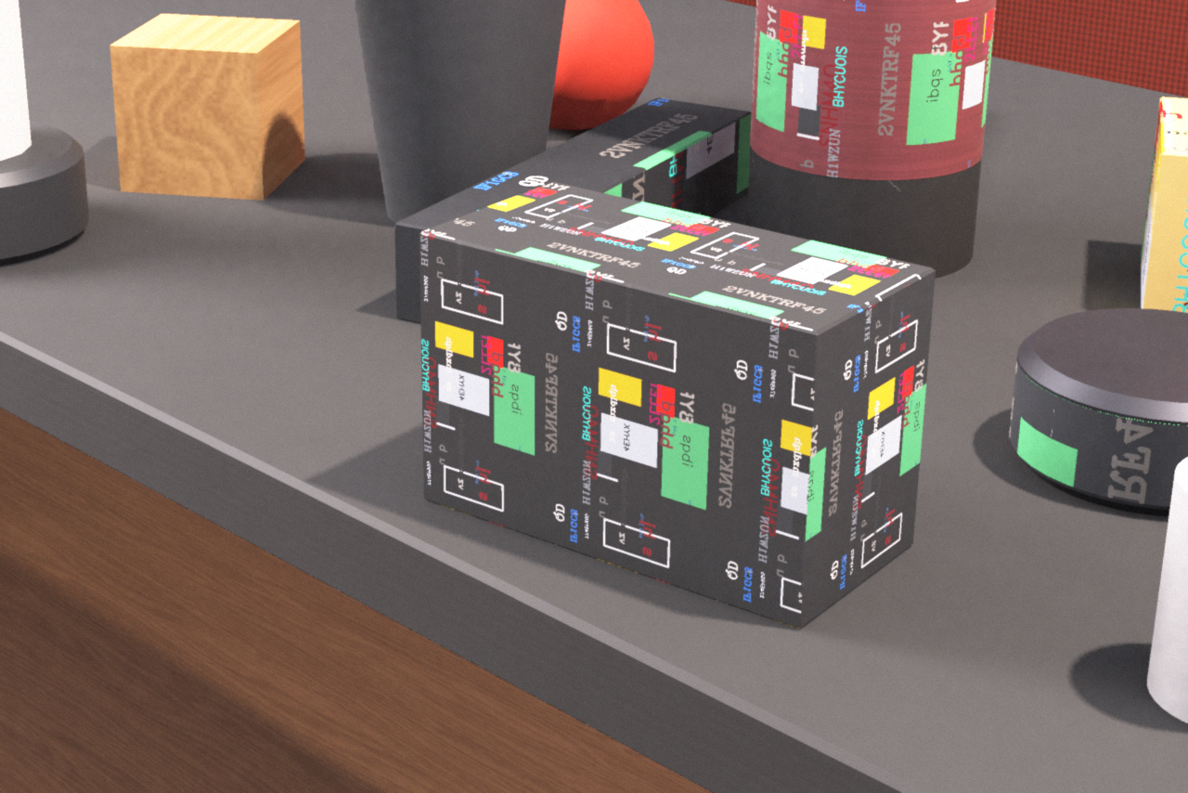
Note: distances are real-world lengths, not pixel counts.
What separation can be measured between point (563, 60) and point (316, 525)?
1.229ft

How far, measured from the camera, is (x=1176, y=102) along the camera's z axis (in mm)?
775

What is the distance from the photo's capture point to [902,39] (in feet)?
2.418

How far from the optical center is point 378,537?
1.910 feet

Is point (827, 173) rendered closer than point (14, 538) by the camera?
Yes

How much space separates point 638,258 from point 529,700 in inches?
67.23

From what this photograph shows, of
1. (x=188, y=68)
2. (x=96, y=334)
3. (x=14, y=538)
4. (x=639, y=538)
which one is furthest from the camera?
(x=14, y=538)

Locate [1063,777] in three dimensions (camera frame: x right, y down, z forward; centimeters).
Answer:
(10.5, 8.5, 46.7)

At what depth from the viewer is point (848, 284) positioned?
1.733 ft

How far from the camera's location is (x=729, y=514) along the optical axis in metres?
0.529

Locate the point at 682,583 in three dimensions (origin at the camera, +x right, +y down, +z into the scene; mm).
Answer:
(23, 49, 546)

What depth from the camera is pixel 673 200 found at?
31.83 inches

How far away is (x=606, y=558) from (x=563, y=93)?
41.1 centimetres

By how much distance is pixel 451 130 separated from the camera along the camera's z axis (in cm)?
79.7

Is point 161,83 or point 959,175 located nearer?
point 959,175

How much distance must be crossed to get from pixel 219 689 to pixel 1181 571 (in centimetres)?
184.4

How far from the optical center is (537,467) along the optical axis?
1.849ft
